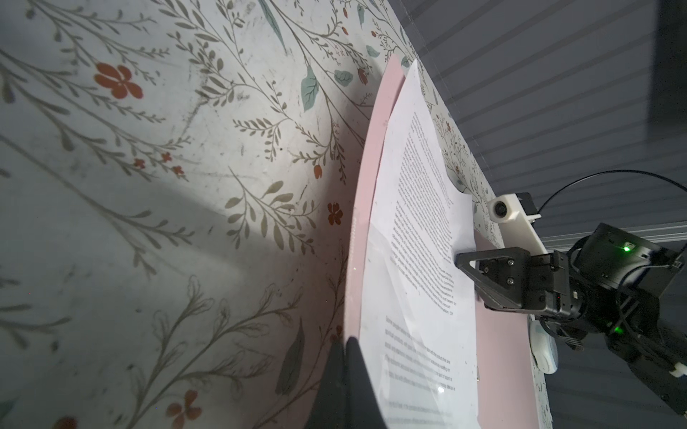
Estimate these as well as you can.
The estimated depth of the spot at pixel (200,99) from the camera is 123 mm.
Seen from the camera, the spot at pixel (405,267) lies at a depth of 192 mm.
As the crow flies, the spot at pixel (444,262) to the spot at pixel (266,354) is 202 mm.
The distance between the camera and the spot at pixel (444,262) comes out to 260 mm.
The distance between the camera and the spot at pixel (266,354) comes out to 123 mm.
